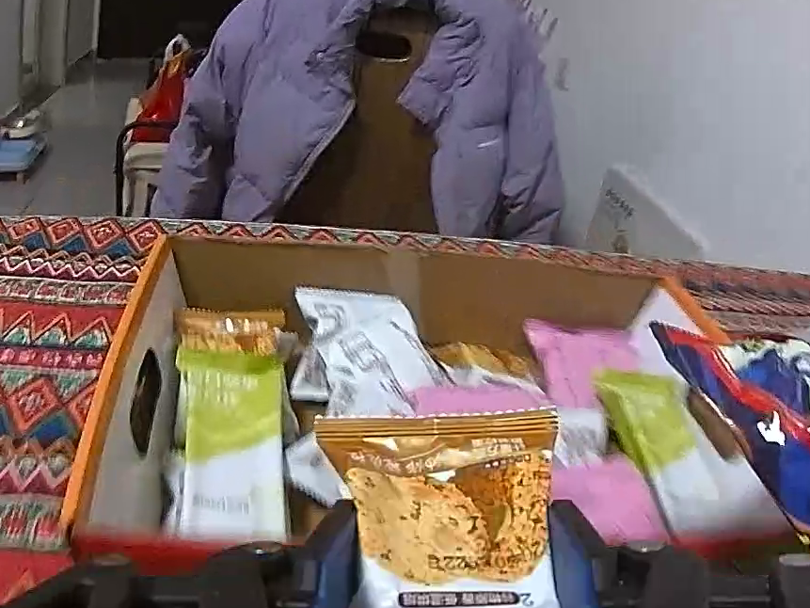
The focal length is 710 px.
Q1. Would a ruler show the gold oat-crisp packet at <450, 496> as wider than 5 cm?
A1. No.

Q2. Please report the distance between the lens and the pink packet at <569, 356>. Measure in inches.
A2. 17.1

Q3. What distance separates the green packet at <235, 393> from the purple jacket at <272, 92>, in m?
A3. 0.859

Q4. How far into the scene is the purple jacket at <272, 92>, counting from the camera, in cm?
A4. 104.1

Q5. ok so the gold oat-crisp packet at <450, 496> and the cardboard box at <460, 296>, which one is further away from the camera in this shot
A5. cardboard box

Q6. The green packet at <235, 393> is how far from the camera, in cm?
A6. 31.7

